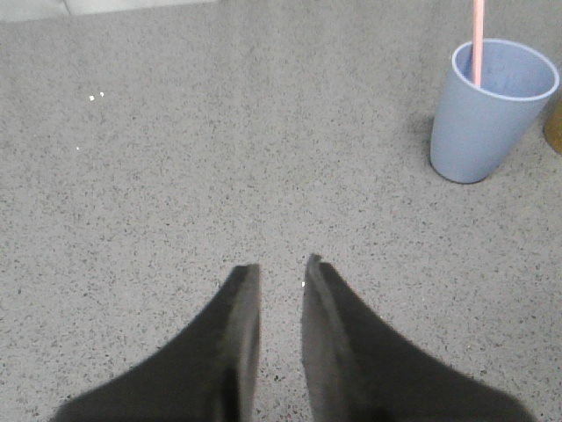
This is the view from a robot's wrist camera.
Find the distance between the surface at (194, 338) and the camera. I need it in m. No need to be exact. It's roughly 0.08m from the lens.
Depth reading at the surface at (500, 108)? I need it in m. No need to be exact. That's 0.31m.
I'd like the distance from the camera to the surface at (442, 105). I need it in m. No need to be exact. Roughly 0.36m from the viewpoint.
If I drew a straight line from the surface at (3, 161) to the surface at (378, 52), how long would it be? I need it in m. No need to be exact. Roughly 0.42m in a straight line.
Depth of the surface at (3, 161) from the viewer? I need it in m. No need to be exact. About 0.40m from the camera.
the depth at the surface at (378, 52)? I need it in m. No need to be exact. The surface at (378, 52) sits about 0.53m away.
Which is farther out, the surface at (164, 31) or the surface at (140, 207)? The surface at (164, 31) is deeper.
